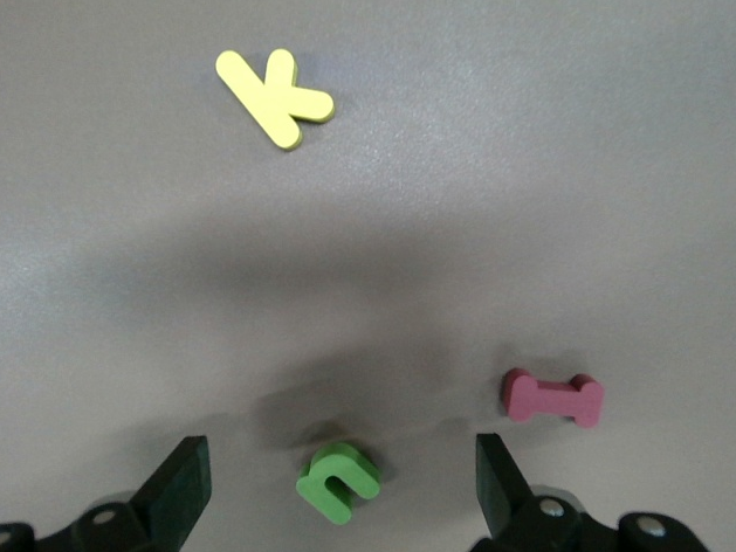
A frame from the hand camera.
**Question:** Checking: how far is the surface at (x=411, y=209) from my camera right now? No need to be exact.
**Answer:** 6 inches or so.

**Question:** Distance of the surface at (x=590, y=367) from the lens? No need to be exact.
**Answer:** 6 inches, roughly.

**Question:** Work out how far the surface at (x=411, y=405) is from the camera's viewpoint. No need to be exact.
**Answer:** Looks like 6 inches.

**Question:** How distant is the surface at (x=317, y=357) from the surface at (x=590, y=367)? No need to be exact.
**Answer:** About 4 inches, straight-line.

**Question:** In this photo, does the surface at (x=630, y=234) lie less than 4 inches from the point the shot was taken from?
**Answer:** No

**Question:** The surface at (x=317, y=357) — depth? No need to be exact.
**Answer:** I'd estimate 6 inches.

